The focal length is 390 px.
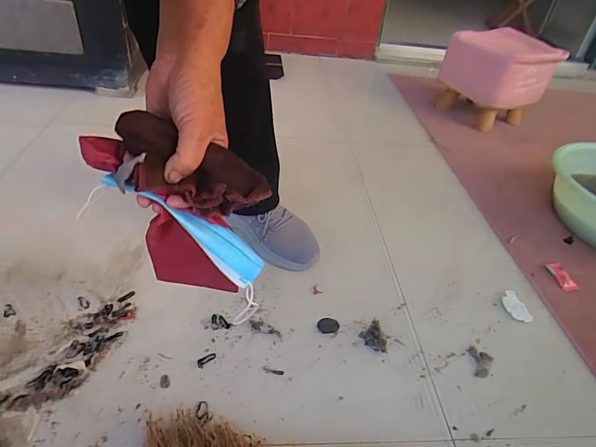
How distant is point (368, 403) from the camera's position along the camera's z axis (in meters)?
0.529

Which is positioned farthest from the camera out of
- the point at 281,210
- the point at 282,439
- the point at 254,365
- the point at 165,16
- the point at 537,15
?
the point at 537,15

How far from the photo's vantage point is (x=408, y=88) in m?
1.442

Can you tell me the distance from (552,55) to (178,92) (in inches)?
46.08

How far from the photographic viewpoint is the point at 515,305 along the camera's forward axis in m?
0.671

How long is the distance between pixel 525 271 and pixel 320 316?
0.458m

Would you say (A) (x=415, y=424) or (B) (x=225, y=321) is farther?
(B) (x=225, y=321)

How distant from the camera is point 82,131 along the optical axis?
109.4cm

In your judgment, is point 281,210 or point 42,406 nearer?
point 42,406

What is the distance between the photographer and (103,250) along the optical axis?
70.0cm

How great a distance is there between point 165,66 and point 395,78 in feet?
4.327

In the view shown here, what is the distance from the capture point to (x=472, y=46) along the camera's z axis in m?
1.257

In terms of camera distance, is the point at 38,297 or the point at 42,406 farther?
the point at 38,297

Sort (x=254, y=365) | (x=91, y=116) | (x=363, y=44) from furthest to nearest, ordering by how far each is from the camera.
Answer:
(x=363, y=44), (x=91, y=116), (x=254, y=365)

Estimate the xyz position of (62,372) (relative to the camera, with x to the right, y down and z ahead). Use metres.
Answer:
(-0.307, 0.194, 0.511)

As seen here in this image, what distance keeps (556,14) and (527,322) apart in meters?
2.178

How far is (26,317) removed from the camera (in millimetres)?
576

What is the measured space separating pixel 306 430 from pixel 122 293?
35.4 centimetres

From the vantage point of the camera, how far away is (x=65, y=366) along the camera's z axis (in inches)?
20.15

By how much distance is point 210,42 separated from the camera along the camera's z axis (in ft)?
1.140

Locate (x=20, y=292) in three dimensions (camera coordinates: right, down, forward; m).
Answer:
(-0.431, 0.106, 0.608)

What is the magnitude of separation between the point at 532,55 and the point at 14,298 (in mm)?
1356

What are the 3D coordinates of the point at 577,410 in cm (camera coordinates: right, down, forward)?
(39.7, 26.5, 55.8)
